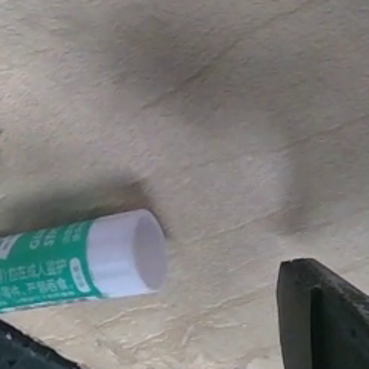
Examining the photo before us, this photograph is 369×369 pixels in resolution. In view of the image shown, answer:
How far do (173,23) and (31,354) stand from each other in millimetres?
125

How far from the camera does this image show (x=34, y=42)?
135 mm

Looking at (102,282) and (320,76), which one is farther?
(102,282)

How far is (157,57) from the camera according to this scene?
0.437 ft

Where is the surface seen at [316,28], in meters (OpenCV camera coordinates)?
(0.024, -0.029, 0.124)

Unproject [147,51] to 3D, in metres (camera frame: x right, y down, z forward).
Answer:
(-0.008, -0.027, 0.132)

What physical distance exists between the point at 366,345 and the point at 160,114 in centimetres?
6.7

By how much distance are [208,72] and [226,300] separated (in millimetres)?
71

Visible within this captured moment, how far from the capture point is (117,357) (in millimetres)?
206

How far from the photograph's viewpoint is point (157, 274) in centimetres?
15.8

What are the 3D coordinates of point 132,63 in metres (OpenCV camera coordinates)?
(-0.011, -0.025, 0.135)

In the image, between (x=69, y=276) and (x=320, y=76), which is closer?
(x=320, y=76)

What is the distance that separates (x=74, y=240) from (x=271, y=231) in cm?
4.7

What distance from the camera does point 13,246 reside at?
162 millimetres

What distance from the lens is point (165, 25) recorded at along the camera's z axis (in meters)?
0.13

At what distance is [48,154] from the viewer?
6.10 inches

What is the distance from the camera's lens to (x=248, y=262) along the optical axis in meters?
0.17

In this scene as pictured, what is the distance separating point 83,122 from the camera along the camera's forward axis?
0.483 feet

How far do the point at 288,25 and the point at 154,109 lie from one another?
34 millimetres

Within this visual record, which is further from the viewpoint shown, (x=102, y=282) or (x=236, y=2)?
(x=102, y=282)
